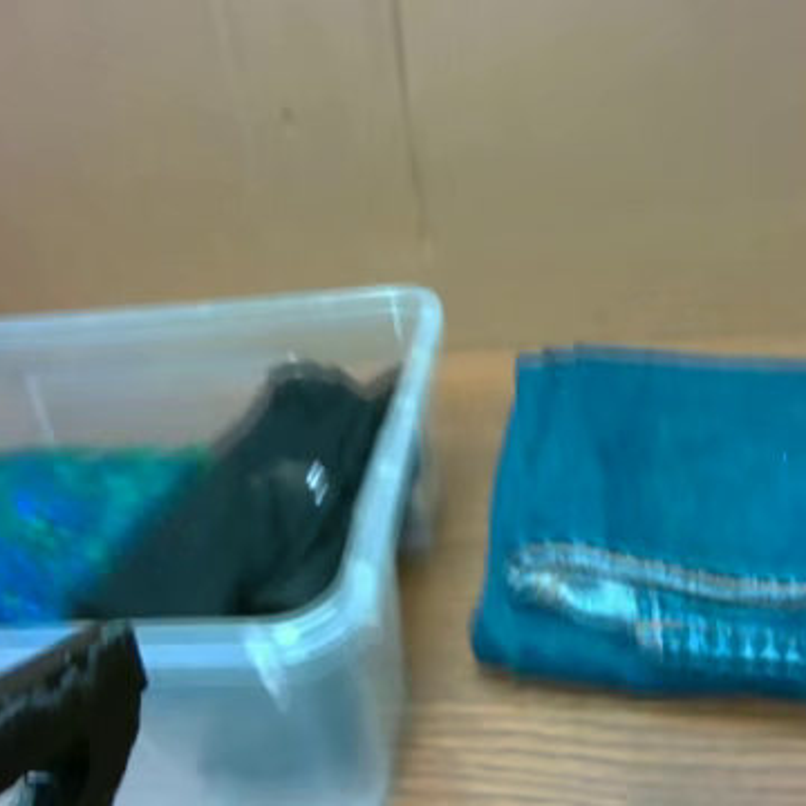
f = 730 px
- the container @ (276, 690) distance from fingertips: 7 in.
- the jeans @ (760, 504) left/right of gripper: Right.
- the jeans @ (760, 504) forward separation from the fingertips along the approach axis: 10 in.
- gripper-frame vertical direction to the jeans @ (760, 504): Down.
